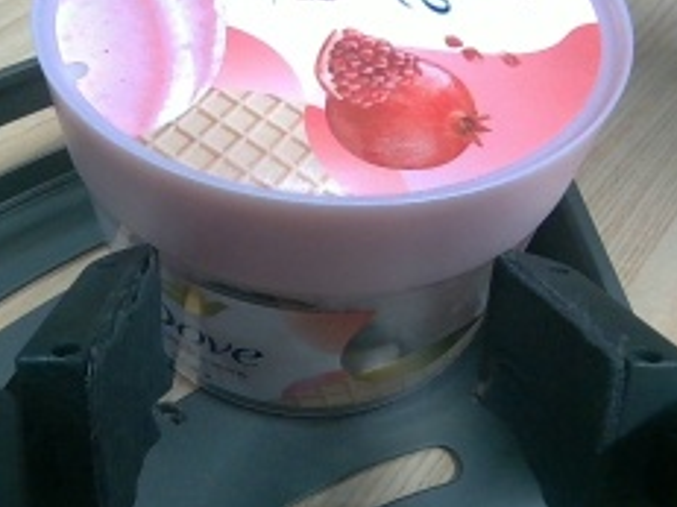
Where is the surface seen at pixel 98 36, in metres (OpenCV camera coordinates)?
(-0.037, -0.034, 0.096)

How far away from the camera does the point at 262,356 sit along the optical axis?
11.3cm

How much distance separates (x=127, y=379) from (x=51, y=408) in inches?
0.44

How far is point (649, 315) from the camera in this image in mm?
164

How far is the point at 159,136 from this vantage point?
0.279 feet

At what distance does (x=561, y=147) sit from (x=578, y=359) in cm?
3.0

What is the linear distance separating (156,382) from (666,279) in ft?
0.455

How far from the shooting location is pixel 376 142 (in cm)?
8.8

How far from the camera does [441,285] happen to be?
3.52 inches

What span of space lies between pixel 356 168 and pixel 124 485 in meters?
0.050

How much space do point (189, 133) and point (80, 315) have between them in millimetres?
29

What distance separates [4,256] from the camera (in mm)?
152

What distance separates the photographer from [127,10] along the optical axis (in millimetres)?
100

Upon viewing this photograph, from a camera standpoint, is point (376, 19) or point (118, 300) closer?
point (118, 300)

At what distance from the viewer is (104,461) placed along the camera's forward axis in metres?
0.068

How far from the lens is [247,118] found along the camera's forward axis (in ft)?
0.290

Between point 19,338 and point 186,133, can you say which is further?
point 19,338

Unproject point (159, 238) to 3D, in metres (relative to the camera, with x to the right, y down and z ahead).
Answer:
(-0.023, -0.002, 0.081)

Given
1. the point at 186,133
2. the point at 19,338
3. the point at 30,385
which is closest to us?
the point at 30,385

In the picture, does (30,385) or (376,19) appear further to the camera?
(376,19)

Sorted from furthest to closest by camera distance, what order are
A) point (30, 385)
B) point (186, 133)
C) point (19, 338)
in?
1. point (19, 338)
2. point (186, 133)
3. point (30, 385)

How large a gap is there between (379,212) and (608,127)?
5.78 inches

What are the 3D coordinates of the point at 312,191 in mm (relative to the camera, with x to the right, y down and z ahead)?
(-4, -8, 82)
